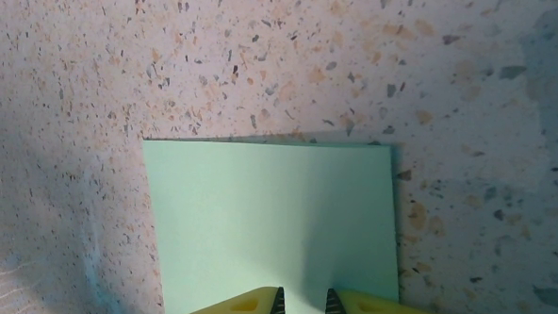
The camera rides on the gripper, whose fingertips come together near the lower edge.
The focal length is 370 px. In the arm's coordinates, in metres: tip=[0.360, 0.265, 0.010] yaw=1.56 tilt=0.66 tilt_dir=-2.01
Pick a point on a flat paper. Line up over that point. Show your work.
Flat paper: pixel (274, 222)
Where the gripper would land: (317, 297)
Error right in the image ≈ -0.013 m
Error up in the image ≈ 0.019 m
Image right, in the arm's axes = (cos(yaw), sin(yaw)) = (cos(1.56), sin(1.56)) = (0.011, 1.000)
Image up, in the arm's axes = (-sin(yaw), cos(yaw)) = (-1.000, 0.011)
Move = error right × image right + error up × image up = -0.013 × (0.011, 1.000) + 0.019 × (-1.000, 0.011) = (-0.019, -0.013) m
New position = tip + move = (0.360, 0.265) + (-0.019, -0.013) = (0.341, 0.252) m
Distance to move = √((-0.019)² + (-0.013)²) = 0.023 m
Lined up before the move (within 0.02 m)? 0.023 ≥ 0.02, so no
